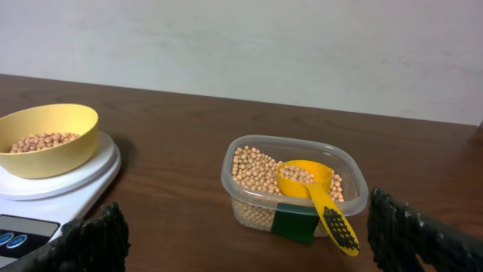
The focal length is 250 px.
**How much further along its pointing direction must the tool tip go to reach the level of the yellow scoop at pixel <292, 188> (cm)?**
It's 14.9 cm.

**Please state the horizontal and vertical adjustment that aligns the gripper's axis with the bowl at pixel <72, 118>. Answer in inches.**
In the gripper's own frame, pointing the fingers straight at the bowl at pixel <72, 118> calls for a shift of 9.3 in left and 2.0 in down.

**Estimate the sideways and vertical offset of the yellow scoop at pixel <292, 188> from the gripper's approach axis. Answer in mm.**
Move the gripper 58 mm right and 94 mm down.

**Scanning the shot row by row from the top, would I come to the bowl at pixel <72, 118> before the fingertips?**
Yes.

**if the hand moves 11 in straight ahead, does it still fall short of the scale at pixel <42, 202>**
no

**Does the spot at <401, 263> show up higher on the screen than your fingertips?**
No.

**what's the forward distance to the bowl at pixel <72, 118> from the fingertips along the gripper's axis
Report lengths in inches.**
Around 9.8 in forward.

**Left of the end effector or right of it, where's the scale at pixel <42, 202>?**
I'd say left.

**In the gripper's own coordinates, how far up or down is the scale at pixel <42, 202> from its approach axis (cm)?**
The up/down move of the end effector in its own frame that lines it up with the scale at pixel <42, 202> is 11.2 cm down.

